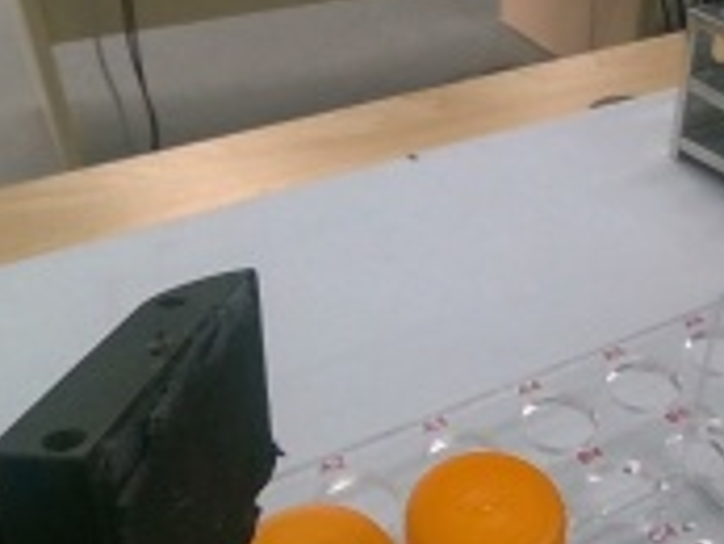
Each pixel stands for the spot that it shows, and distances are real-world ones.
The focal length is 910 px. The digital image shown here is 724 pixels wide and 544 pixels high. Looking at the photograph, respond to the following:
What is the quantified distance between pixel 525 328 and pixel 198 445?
261 millimetres

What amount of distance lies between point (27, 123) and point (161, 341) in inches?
83.84

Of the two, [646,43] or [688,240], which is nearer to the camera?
[688,240]

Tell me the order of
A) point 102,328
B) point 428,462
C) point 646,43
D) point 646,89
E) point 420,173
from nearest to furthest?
point 428,462
point 102,328
point 420,173
point 646,89
point 646,43

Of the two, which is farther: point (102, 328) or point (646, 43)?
point (646, 43)

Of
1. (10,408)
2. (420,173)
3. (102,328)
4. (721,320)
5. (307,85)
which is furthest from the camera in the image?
(307,85)

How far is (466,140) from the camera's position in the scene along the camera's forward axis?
49.0 cm

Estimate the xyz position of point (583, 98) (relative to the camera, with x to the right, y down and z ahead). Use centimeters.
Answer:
(13.1, -10.2, 52.3)

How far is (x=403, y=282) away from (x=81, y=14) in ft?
4.20

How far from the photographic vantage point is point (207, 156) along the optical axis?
49.1 centimetres

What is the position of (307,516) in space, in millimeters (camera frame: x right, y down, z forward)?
(-6, 31, 115)

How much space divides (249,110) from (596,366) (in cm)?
192.1

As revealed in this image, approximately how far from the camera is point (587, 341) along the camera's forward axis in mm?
321

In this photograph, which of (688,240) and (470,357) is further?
(688,240)

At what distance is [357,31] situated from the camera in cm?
242.7

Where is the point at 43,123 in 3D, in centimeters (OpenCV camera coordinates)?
(-66.0, -31.2, 206.3)

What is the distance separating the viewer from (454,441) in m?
0.19

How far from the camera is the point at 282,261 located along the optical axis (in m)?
0.37

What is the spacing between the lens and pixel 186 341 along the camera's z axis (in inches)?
3.23

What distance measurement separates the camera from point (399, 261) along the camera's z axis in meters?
0.37

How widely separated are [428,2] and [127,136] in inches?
45.32

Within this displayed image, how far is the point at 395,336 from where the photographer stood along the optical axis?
0.33 metres
